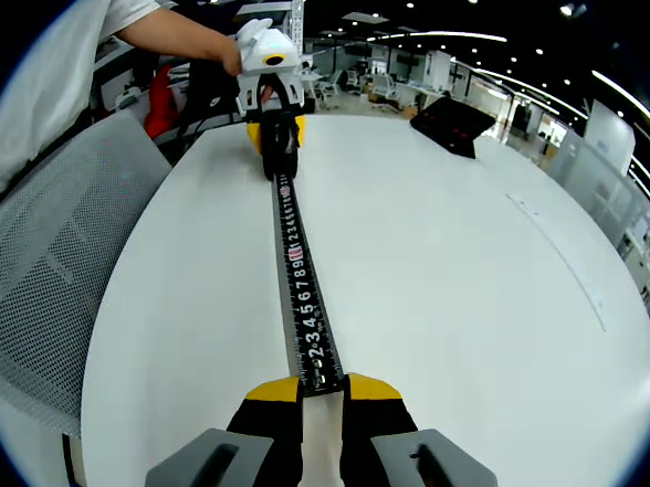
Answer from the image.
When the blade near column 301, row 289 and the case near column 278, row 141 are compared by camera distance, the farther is the case.
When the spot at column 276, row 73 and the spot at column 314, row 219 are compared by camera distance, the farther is the spot at column 276, row 73.
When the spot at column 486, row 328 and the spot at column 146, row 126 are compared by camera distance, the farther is the spot at column 146, row 126.
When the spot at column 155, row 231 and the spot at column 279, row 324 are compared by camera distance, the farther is the spot at column 155, row 231.
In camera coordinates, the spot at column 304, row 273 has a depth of 170 mm.
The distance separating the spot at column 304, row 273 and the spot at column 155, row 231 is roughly 184 mm.
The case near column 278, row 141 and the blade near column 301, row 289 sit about 186 mm from each other.
